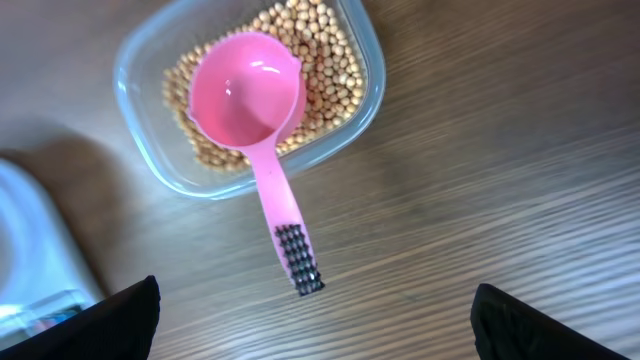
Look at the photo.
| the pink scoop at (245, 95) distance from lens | 220 millimetres. |
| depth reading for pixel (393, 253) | 267 millimetres. |
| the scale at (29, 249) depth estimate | 287 millimetres. |
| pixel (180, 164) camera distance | 219 millimetres. |
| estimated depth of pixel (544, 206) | 242 millimetres. |
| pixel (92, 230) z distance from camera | 311 millimetres. |
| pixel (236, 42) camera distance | 203 millimetres. |
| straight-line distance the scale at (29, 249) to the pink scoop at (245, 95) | 249 millimetres. |
